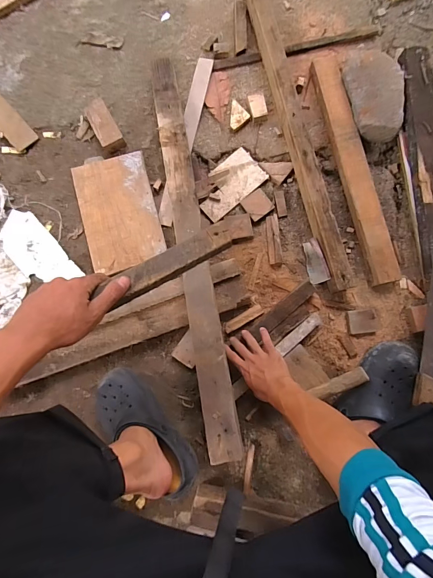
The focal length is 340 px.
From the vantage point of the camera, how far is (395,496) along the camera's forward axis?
1.019 feet

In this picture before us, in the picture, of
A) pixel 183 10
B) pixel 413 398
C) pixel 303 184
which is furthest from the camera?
pixel 183 10

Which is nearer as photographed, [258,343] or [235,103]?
[258,343]

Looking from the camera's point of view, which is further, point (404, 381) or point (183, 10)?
point (183, 10)

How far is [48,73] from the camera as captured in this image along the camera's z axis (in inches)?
32.77

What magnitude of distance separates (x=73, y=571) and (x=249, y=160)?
0.780m

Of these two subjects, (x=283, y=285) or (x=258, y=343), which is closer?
(x=258, y=343)

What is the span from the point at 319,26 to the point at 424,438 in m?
0.953

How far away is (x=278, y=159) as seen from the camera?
804mm

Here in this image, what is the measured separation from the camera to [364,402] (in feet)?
2.127

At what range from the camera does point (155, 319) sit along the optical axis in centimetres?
73.1

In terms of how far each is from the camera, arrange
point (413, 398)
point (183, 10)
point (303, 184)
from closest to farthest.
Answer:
point (413, 398), point (303, 184), point (183, 10)

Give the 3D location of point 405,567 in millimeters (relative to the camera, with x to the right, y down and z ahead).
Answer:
(144, 211, 258)

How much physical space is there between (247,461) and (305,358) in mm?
245

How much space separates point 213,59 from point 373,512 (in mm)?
941

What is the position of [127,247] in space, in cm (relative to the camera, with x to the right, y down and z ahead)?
(-20.3, -9.6, 77.7)

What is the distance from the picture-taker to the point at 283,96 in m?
0.752

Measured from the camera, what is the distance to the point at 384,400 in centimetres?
63.5

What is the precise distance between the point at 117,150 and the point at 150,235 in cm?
22.3

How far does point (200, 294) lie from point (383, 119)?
560 mm

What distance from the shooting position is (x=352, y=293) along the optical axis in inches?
29.61

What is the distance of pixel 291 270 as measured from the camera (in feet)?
2.513

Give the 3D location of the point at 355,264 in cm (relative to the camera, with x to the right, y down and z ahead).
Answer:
(32.3, -5.7, 76.5)
